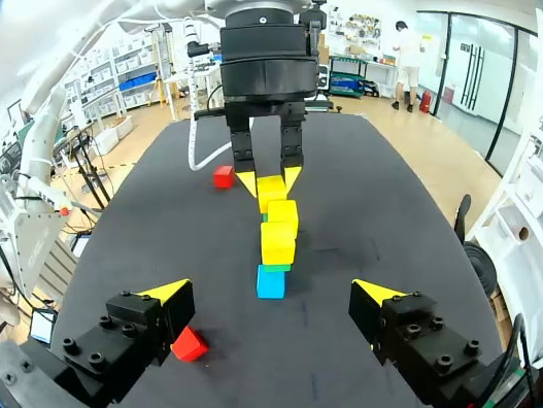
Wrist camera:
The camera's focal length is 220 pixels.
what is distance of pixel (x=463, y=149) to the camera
About 2191 millimeters

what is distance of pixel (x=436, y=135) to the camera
About 2437 millimeters

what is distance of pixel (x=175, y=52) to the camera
About 3029 millimeters

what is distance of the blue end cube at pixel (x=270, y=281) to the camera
About 228 millimeters

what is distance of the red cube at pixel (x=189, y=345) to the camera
About 170 millimeters

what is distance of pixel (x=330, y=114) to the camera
About 660 millimeters

